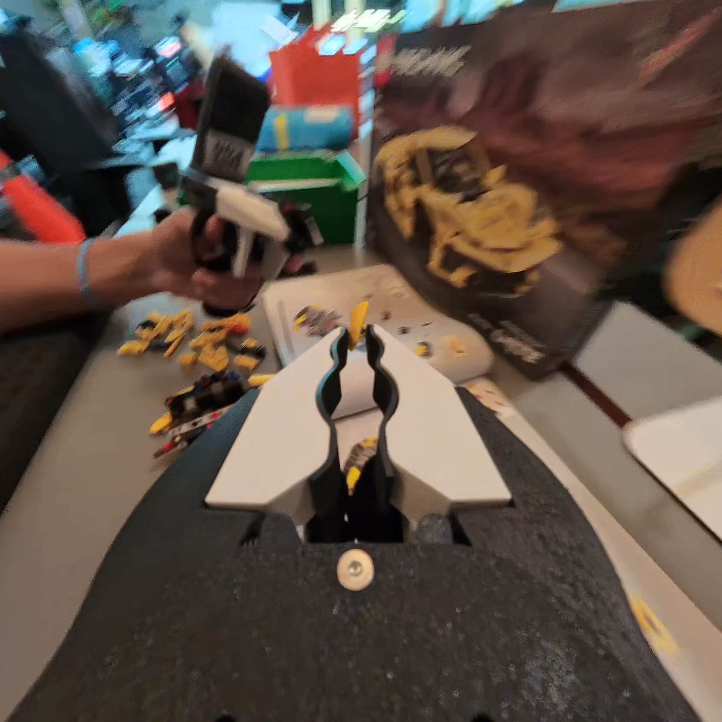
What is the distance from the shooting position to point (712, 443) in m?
0.259

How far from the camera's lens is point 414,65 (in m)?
0.328

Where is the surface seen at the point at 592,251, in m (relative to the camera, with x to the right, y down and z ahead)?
(0.176, -0.083, 0.231)

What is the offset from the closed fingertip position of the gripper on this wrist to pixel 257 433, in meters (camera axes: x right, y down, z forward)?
(-0.026, 0.034, -0.073)

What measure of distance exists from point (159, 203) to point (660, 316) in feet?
6.381

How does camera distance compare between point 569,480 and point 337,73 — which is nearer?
point 569,480

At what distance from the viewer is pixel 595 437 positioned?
268 mm

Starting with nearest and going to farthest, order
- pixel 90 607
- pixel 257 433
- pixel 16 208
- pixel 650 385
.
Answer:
pixel 90 607, pixel 257 433, pixel 650 385, pixel 16 208

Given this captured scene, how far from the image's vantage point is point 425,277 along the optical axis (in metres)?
0.416

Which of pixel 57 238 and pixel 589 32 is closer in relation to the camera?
pixel 589 32

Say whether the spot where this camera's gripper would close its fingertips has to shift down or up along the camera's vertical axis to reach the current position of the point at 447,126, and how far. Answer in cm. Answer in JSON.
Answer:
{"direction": "up", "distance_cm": 22.6}

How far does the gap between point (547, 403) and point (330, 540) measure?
0.771 ft

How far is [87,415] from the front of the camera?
0.936 ft

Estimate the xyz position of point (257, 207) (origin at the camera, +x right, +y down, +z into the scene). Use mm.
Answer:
(-67, -98, 195)

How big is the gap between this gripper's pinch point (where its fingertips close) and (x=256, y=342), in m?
0.244

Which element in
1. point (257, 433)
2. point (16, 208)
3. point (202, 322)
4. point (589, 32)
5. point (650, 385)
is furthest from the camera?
point (16, 208)

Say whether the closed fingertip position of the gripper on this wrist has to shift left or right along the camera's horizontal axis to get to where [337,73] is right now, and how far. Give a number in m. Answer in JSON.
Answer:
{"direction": "left", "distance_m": 0.087}

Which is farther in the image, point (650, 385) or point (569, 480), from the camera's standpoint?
point (650, 385)

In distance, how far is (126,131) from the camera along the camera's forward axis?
351.2 centimetres

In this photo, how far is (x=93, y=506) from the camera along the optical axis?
226 mm

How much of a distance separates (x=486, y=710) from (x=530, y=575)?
0.021 m

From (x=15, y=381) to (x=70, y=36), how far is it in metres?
6.235

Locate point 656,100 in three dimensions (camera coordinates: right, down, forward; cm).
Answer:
(17.4, -15.3, 17.8)

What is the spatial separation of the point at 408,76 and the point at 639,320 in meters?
0.408

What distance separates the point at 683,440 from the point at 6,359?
64.7 cm

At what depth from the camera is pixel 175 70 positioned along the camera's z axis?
2629 millimetres

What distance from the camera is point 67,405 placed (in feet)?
0.965
